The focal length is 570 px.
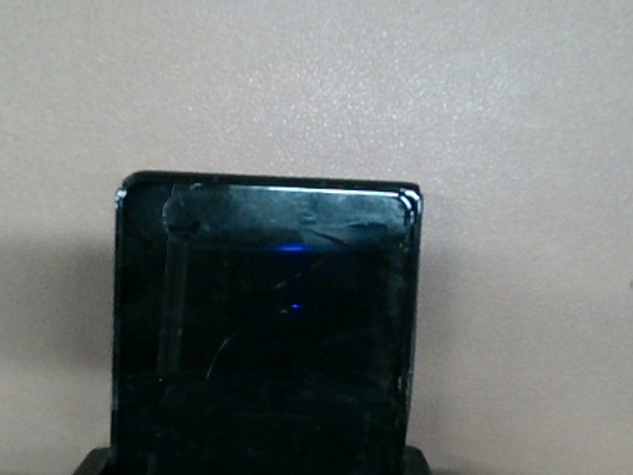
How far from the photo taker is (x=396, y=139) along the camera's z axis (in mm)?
142

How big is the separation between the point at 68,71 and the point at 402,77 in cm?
8.1

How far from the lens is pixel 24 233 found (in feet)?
0.457

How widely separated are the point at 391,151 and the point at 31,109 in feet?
0.291

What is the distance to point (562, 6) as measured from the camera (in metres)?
0.141

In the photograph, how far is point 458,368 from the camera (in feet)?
0.481

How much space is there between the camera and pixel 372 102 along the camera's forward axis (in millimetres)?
141

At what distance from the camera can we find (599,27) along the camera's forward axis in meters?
0.142

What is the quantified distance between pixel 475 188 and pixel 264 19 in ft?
0.215

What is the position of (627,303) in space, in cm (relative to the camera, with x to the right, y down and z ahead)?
(7.9, 1.7, 14.7)

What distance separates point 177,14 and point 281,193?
0.168ft

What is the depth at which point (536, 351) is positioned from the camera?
14.7 centimetres

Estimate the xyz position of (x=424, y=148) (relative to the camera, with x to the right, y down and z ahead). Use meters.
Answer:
(0.026, -0.022, 0.142)

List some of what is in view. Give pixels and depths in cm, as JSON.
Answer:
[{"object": "phone", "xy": [267, 368], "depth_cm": 13.2}]

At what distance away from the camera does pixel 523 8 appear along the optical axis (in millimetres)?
141
